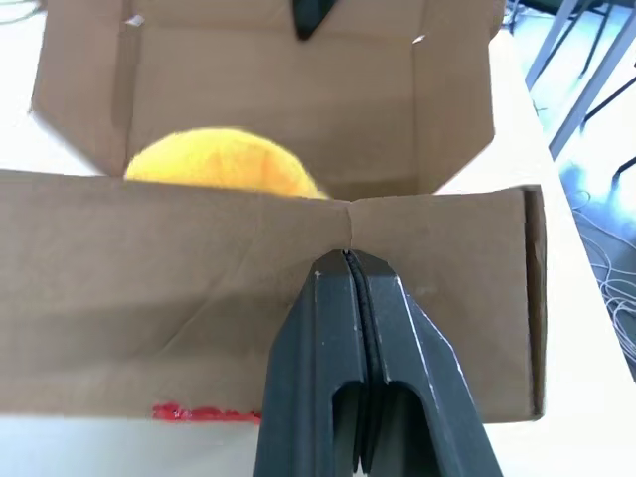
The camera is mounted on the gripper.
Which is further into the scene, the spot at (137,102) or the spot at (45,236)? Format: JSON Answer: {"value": "spot at (137,102)"}
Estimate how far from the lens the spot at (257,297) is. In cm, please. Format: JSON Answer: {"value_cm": 10.2}
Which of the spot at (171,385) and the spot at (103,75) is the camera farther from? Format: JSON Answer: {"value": "spot at (103,75)"}
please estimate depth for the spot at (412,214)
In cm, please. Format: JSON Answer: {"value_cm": 10.7}
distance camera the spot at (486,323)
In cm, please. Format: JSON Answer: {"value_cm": 10.1}
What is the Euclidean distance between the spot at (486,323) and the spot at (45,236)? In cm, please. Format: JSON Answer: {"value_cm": 11.8}
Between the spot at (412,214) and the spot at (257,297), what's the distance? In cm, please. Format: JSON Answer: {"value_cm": 4.7}
